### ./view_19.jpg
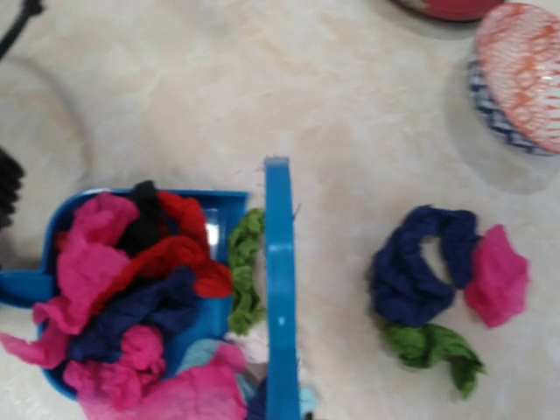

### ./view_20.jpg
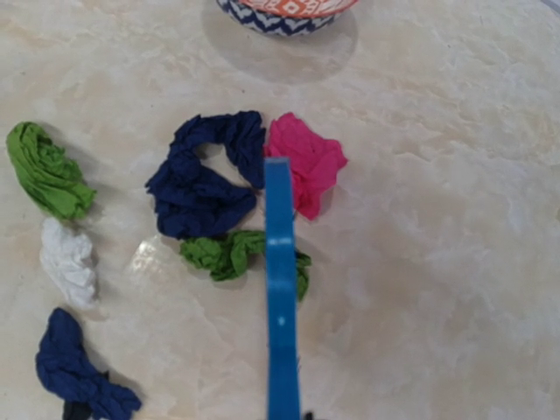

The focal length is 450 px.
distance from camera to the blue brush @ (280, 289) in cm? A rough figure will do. 11cm.
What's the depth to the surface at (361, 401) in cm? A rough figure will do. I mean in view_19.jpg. 26cm.
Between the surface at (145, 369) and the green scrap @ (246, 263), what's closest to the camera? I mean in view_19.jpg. The surface at (145, 369).
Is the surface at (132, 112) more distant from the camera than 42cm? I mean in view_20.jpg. No.
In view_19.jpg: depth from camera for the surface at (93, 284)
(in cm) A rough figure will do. 19cm.
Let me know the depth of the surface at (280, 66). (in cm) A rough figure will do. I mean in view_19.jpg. 30cm.
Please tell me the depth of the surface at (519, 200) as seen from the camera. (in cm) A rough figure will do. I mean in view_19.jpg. 31cm.
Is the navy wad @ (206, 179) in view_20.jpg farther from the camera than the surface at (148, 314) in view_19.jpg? Yes.
